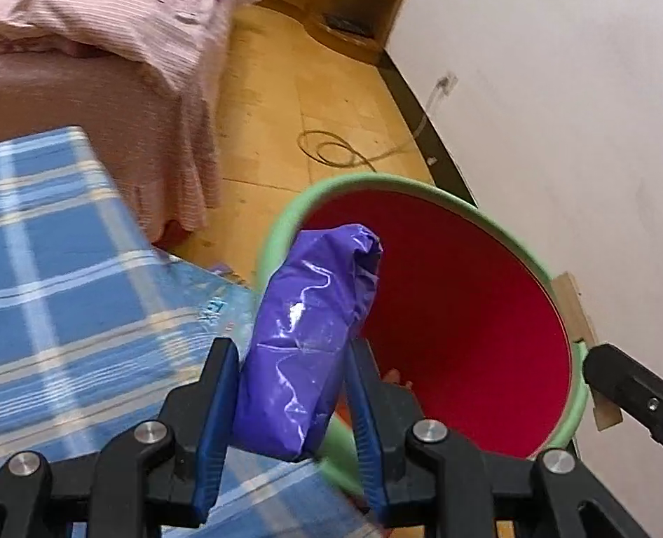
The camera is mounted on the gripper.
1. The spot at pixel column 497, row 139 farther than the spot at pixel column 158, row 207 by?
46.8 centimeters
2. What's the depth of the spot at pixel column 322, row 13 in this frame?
231.7 centimeters
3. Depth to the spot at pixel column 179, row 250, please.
96.9 centimeters
